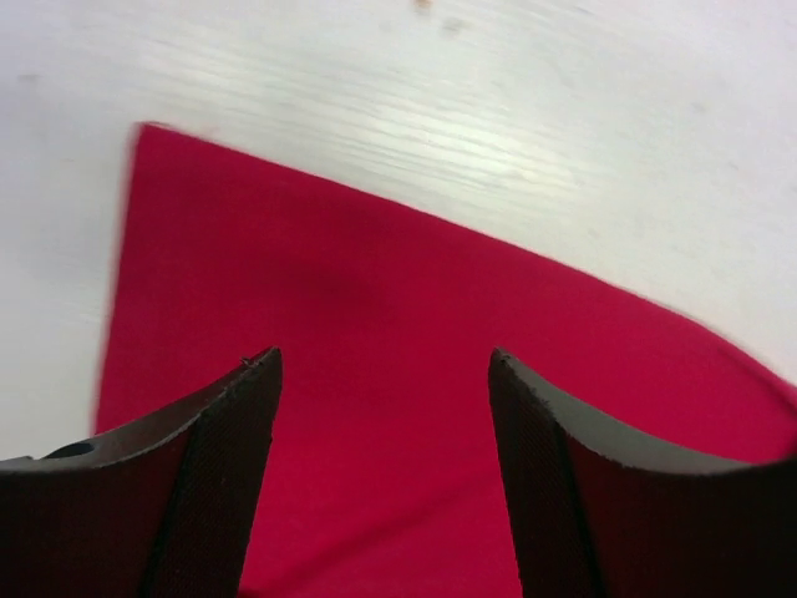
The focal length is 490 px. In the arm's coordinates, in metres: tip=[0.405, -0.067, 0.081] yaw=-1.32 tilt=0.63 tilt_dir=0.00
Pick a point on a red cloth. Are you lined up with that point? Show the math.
Red cloth: at (386, 302)
Going straight down, the gripper lands at: (357, 323)
Error right in the picture ~ 0.014 m
Error up in the picture ~ 0.009 m
Picture right, in the arm's axes = (cos(yaw), sin(yaw)) = (cos(-1.32), sin(-1.32)) = (0.248, -0.969)
Picture up, in the arm's axes = (-sin(yaw), cos(yaw)) = (0.969, 0.248)
Move = error right * picture right + error up * picture up = 0.014 * (0.248, -0.969) + 0.009 * (0.969, 0.248) = (0.012, -0.011) m
Target = tip + move = (0.405, -0.067) + (0.012, -0.011) = (0.417, -0.078) m
Distance to move = sqrt(0.012**2 + (-0.011)**2) = 0.016 m
Lined up (within 0.02 m)? 0.016 < 0.02, so yes
